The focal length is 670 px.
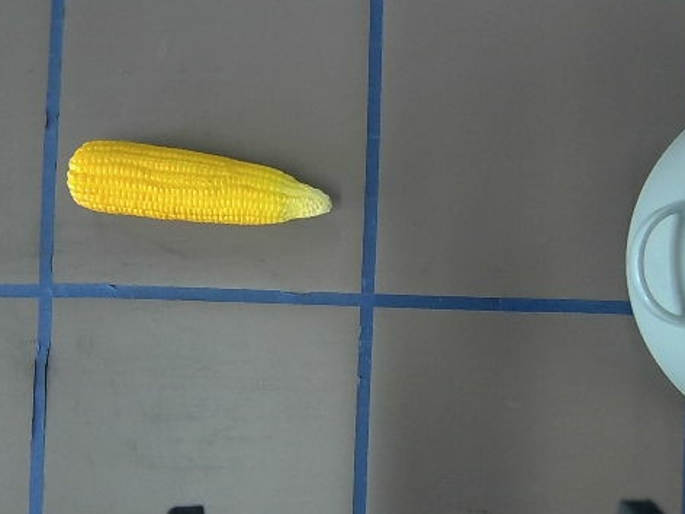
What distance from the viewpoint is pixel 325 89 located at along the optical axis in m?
0.506

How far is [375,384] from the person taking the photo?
49.2 cm

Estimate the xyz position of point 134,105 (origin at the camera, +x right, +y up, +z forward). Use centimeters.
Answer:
(-15.6, 11.4, 51.1)

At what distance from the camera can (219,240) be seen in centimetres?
50.4

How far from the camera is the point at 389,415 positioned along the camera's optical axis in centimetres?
49.0

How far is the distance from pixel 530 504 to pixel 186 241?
0.319 metres

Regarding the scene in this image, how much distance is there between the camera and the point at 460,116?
1.640 ft

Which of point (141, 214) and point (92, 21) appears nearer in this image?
point (141, 214)

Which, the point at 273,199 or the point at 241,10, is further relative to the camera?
the point at 241,10

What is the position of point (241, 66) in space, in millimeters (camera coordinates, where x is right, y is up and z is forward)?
(-76, 143, 509)

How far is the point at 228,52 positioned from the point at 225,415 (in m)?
0.271

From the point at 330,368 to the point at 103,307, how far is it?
0.175 metres

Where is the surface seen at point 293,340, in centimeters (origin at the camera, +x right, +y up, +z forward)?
(-3.6, -6.2, 49.6)

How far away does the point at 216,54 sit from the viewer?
1.675 feet

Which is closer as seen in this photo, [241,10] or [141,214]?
[141,214]

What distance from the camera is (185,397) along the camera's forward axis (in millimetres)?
497

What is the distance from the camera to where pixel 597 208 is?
492 millimetres

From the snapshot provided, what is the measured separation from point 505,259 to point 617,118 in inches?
5.24

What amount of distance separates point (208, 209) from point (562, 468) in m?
0.315

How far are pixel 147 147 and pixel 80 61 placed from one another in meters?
0.102

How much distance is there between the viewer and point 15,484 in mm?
499
